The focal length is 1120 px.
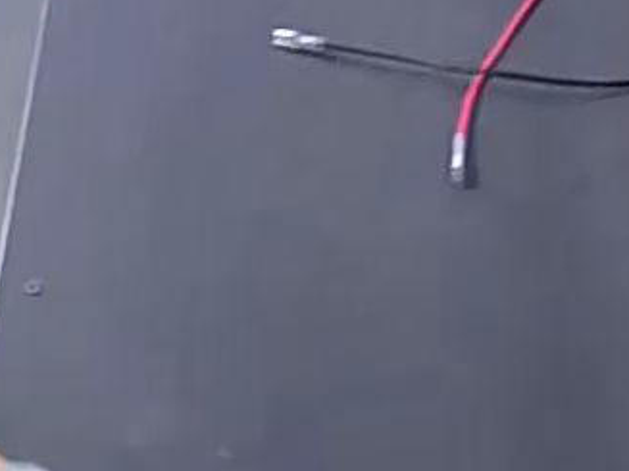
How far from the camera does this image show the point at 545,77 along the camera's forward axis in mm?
559

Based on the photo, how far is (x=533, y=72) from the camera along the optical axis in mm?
559

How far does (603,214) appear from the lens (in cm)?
51.9

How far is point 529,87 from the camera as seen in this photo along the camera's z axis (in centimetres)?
55.4

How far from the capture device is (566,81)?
559mm

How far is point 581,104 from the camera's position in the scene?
554 mm

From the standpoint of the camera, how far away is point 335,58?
0.55 metres

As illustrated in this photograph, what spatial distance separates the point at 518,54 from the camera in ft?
1.84
